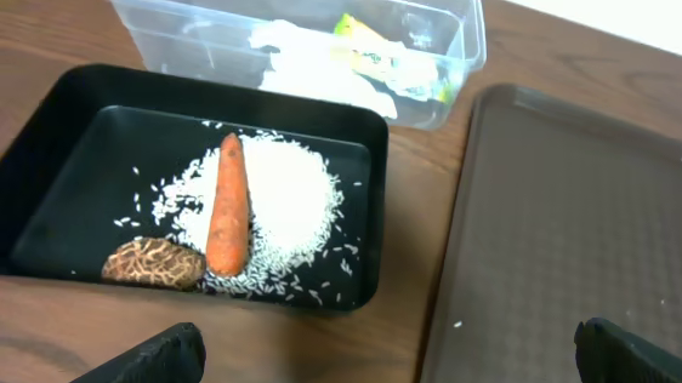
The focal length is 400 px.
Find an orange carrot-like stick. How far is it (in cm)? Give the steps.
Pixel: (227, 235)
Edge pixels: (214, 204), (248, 204)
Span in the image = 248 - 214 = 34 px
Actual span: about 2.4 cm
Depth = focal length * actual span / span in the image = 400 * 2.4 / 34 = 28.2 cm
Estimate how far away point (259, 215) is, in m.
0.327
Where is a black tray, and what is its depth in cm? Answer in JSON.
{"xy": [119, 115], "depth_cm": 35.3}
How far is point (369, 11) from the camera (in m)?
0.424
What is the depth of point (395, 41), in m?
0.447
